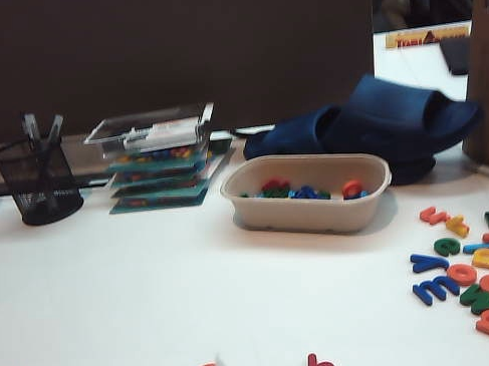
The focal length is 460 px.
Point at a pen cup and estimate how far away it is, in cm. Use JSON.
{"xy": [38, 176], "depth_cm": 60.1}
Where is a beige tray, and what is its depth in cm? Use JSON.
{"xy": [323, 171], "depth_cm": 56.0}
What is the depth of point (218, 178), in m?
0.661
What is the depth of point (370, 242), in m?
0.471
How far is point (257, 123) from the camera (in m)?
0.760
